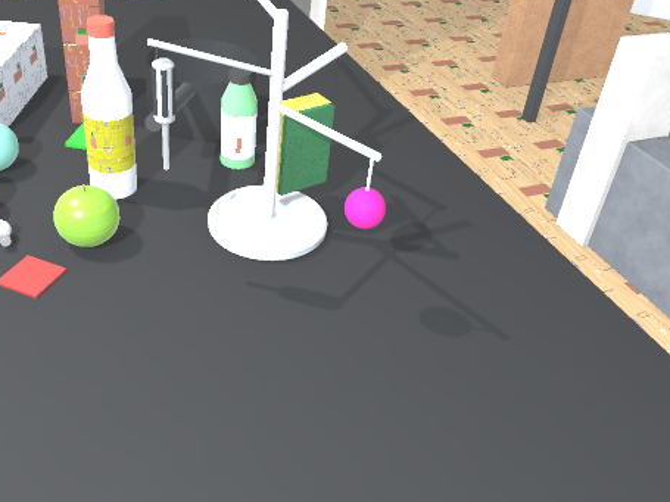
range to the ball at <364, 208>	72.1 cm.
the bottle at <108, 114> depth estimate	85.0 cm.
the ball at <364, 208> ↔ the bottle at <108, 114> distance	35.2 cm.
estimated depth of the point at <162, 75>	67.6 cm.
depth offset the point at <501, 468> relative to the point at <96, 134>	-20.5 cm.
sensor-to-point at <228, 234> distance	86.9 cm.
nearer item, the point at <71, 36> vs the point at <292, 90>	The point at <71, 36>.
